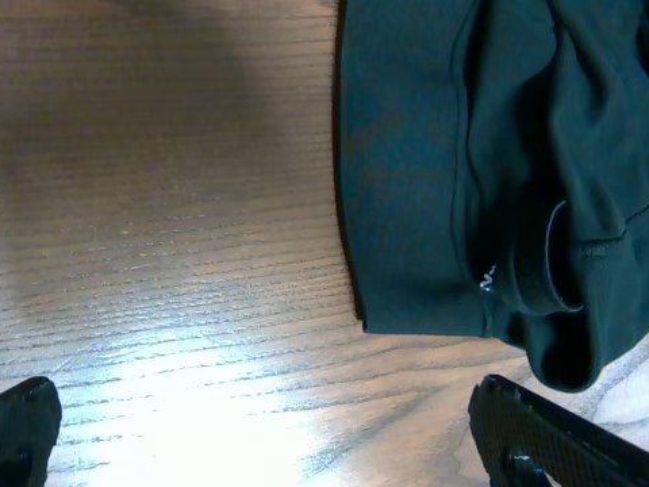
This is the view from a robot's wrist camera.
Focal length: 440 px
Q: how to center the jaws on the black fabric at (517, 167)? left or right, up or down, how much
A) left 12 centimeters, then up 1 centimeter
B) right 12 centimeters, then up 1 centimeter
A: B) right 12 centimeters, then up 1 centimeter
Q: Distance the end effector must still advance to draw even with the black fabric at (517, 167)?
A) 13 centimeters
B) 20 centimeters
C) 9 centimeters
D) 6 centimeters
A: A) 13 centimeters
